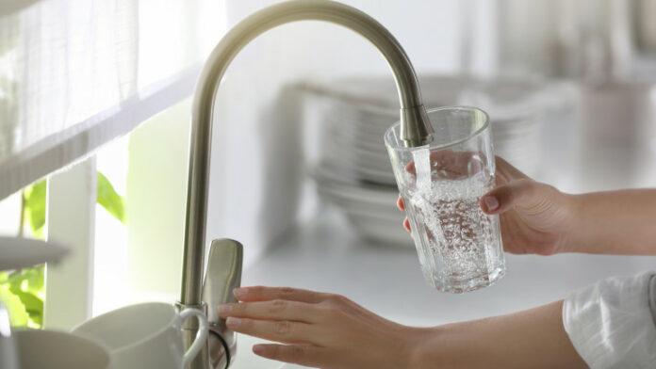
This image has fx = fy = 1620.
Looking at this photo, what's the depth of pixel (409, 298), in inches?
approx. 65.4in
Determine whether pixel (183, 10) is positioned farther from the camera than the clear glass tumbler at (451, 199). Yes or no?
yes
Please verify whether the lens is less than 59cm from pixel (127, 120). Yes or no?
no
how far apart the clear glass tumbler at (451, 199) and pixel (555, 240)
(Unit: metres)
approx. 0.274m
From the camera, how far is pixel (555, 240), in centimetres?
approx. 146.2cm
